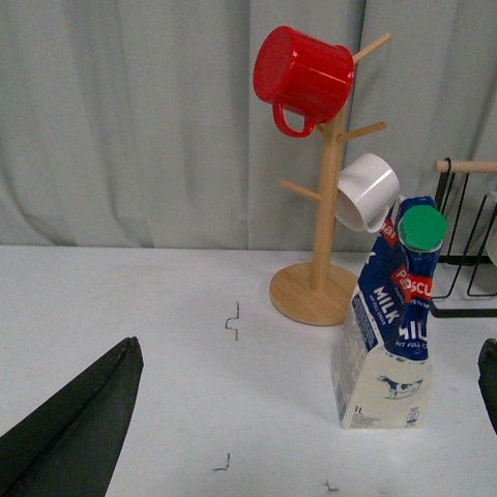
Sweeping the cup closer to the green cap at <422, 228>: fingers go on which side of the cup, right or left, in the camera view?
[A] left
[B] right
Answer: A
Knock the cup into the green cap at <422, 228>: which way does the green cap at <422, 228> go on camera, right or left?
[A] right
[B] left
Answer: A
